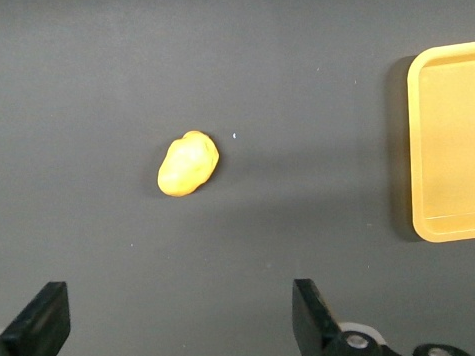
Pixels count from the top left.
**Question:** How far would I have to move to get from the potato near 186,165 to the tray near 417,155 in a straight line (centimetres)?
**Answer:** 30.9 cm

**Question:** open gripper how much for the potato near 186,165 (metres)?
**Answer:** 0.065 m

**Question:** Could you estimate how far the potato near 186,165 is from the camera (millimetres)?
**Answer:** 495 mm

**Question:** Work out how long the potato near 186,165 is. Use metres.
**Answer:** 0.092 m

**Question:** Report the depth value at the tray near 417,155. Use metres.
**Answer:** 0.516 m

